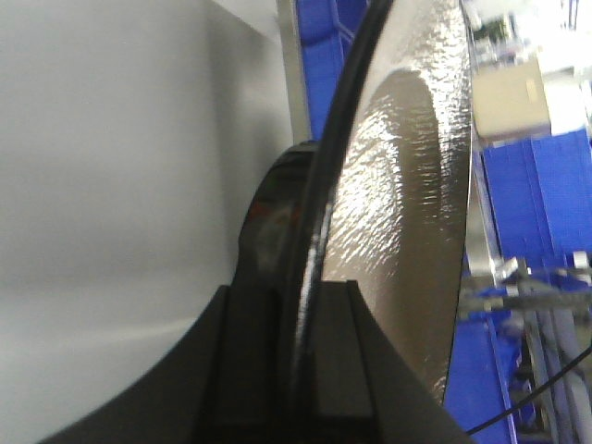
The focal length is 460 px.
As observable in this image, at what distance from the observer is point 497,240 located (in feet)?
9.871

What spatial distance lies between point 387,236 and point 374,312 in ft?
0.121

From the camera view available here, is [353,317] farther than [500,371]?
No

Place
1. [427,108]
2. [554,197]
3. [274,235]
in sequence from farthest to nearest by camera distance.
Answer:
[554,197], [427,108], [274,235]

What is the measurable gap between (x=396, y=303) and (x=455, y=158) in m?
0.082

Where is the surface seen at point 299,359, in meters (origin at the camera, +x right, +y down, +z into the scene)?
(0.002, 0.027, 0.080)

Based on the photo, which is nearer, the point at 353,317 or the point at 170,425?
the point at 170,425

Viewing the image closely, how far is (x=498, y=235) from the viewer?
3.047m

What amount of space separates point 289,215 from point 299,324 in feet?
0.392

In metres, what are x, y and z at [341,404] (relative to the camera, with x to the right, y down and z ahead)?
(0.009, 0.031, 0.070)

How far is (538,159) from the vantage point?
3043 millimetres

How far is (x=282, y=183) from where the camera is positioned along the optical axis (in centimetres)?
27.2

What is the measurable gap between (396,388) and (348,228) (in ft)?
0.374

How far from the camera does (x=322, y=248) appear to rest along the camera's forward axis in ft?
0.293

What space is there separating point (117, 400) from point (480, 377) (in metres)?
2.264

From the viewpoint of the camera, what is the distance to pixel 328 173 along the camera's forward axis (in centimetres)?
9.2

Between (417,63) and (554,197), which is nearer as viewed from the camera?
(417,63)

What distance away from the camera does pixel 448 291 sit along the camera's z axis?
257mm

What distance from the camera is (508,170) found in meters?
3.135

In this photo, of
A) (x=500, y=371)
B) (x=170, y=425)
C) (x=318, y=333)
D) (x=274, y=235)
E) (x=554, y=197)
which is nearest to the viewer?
(x=170, y=425)

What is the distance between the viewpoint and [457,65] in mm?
217

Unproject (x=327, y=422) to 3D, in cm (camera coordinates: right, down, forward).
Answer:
(0.6, 3.3, 6.8)
